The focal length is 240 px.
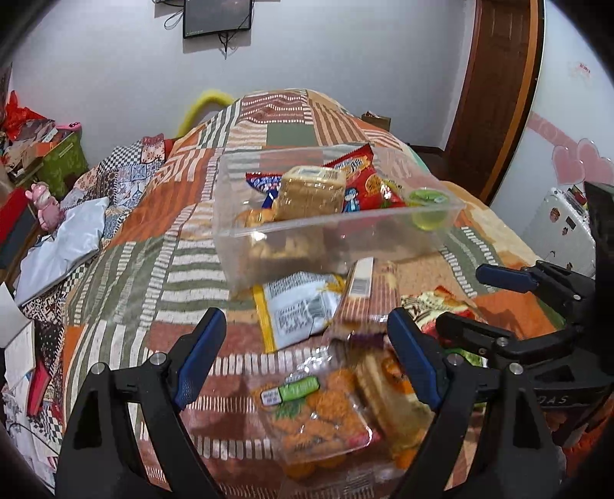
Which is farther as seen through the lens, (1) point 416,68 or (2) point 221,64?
(1) point 416,68

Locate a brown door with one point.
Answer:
[495,96]

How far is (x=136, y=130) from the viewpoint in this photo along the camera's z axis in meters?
1.114

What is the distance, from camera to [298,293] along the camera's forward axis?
0.190m

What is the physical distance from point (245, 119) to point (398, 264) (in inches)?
19.49

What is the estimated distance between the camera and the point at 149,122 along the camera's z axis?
3.687ft

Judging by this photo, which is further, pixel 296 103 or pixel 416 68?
pixel 416 68

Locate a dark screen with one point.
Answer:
[217,17]

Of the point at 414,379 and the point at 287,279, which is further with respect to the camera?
the point at 287,279

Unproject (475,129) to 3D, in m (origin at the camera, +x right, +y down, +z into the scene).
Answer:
(1.511, -1.063, 1.519)

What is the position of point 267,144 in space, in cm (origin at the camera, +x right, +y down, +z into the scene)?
(-8.4, -21.5, 45.4)

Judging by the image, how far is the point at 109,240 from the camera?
461mm

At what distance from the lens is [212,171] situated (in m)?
0.383

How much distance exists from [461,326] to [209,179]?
408 mm

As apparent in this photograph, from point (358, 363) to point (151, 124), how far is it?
1706 millimetres

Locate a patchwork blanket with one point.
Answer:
(161,214)

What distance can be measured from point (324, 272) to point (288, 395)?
0.124 meters

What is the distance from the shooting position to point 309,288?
0.192 metres

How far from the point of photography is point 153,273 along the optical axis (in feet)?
0.723

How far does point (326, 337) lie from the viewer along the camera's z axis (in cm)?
18.0
